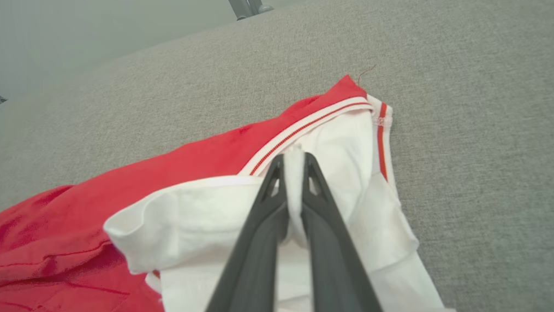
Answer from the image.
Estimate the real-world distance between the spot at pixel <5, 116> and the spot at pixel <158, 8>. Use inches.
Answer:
Straight line: 14.2 in.
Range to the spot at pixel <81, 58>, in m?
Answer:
Roughly 0.712 m from the viewpoint.
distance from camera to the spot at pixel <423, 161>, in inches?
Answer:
Looks like 6.2 in.
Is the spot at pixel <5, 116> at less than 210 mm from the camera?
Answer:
no
